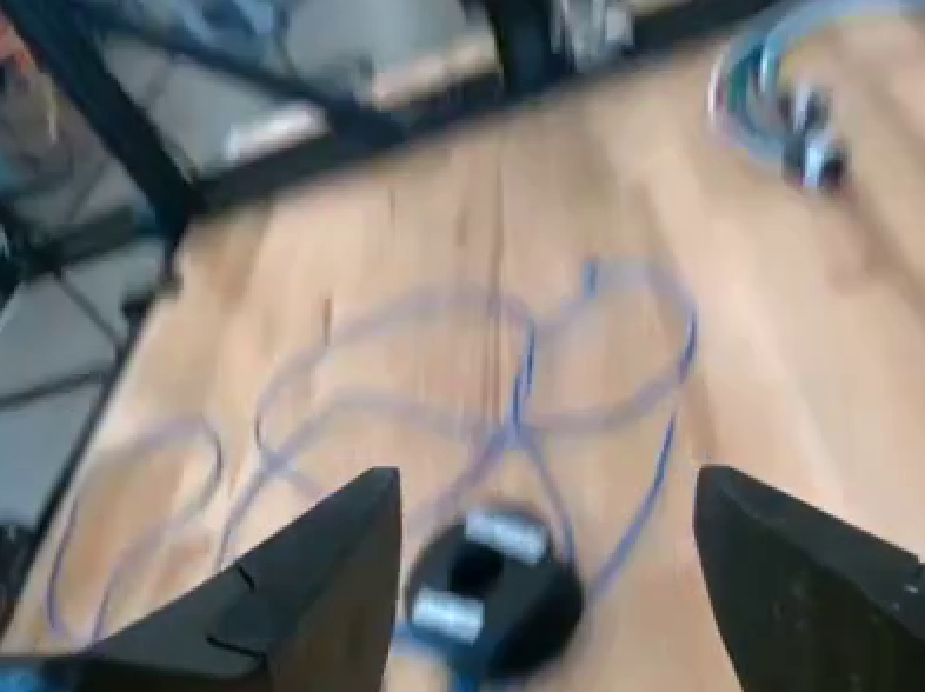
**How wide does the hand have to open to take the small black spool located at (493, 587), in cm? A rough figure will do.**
6 cm

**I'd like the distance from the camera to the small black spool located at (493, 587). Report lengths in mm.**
303 mm

